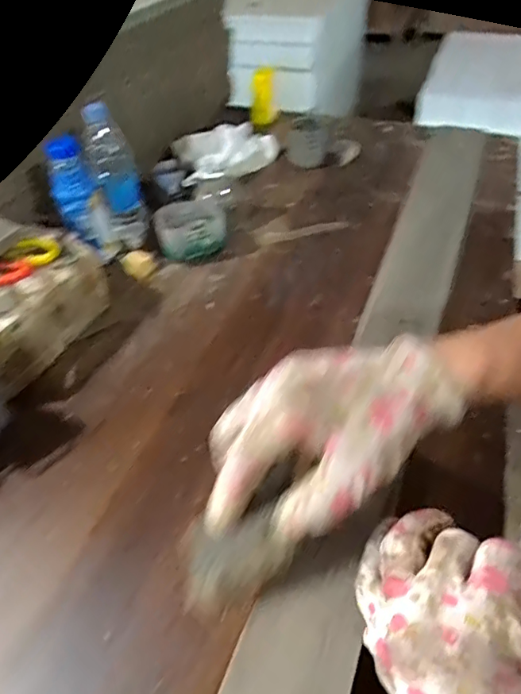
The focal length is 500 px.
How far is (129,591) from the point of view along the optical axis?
1.459 ft

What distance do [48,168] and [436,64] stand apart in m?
1.73

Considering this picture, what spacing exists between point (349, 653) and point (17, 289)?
543mm

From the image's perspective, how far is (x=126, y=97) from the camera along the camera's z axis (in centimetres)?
95.6

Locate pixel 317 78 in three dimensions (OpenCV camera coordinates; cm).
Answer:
(19.6, -92.9, 172.1)

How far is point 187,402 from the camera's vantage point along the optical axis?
610mm

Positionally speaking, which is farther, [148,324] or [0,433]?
[148,324]

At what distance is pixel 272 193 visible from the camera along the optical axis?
1.01 m

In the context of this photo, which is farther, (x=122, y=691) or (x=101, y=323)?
(x=101, y=323)

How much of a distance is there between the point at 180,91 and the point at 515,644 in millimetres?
1291

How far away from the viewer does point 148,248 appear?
83.7 centimetres

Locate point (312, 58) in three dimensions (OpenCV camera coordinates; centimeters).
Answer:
(18.2, -101.0, 174.2)

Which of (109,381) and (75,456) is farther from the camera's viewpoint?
(109,381)

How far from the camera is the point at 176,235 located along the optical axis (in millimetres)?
767

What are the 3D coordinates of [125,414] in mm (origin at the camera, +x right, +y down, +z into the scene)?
(-165, 83, 611)

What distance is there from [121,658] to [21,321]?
14.79 inches

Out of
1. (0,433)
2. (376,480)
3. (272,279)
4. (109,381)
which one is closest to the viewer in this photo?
(376,480)

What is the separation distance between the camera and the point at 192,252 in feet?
2.56

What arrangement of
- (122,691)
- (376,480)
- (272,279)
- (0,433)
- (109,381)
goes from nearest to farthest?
(376,480) < (122,691) < (0,433) < (109,381) < (272,279)

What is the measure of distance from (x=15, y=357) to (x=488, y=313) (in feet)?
2.12

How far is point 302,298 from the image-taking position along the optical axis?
2.462 feet

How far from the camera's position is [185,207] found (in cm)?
83.7

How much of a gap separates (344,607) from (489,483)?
0.32 meters
